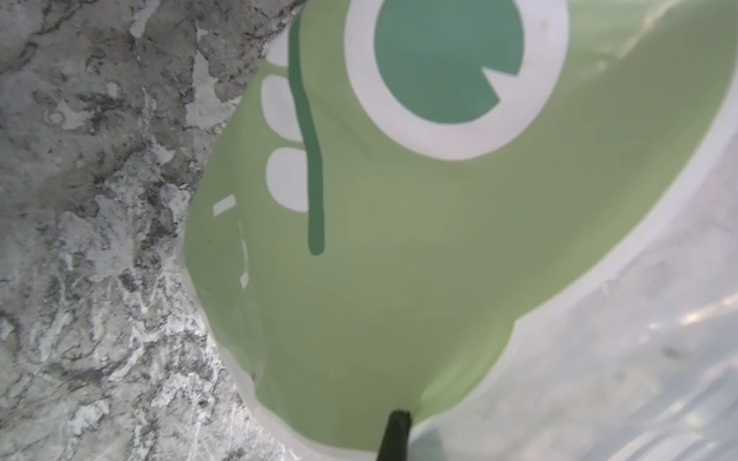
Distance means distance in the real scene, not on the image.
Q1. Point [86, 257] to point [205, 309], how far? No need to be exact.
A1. 5 cm

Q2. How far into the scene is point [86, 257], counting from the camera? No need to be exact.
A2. 16 cm

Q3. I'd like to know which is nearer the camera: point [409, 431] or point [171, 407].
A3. Point [409, 431]

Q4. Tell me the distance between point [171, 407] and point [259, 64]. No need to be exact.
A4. 14 cm

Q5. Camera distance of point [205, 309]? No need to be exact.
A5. 17 cm

